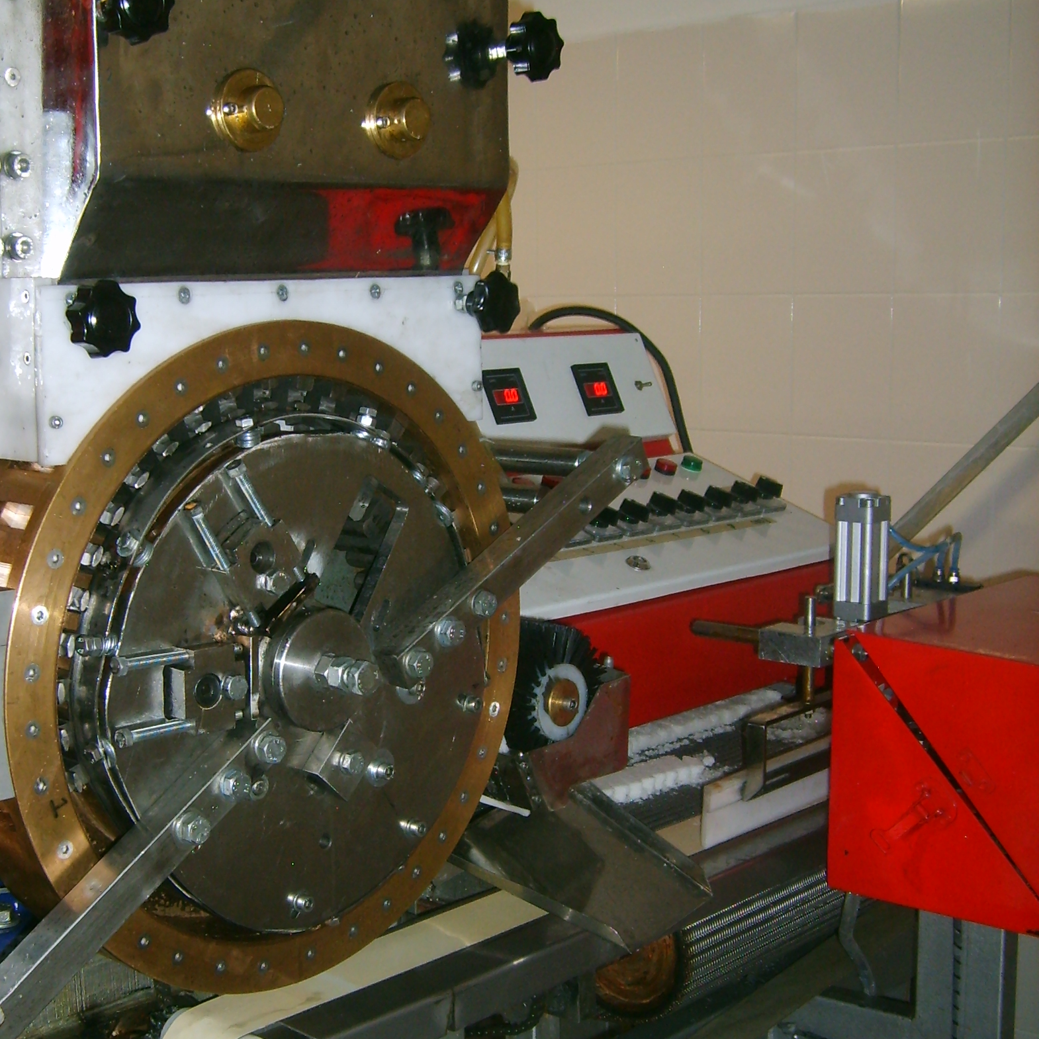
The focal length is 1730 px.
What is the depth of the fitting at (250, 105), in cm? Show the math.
Edge pixels: (219, 86), (278, 133)
Actual size ~ 5.0 cm
Size in pixels = sqrt((278 - 219)**2 + (133 - 86)**2) = 75 px
Depth = focal length * actual size / size in pixels = 1730 * 5.0 / 75 = 115.3 cm
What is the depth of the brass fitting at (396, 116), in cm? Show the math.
Edge pixels: (396, 82), (397, 159)
Actual size ~ 5.6 cm
Size in pixels = sqrt((397 - 396)**2 + (159 - 82)**2) = 77 px
Depth = focal length * actual size / size in pixels = 1730 * 5.6 / 77 = 125.8 cm
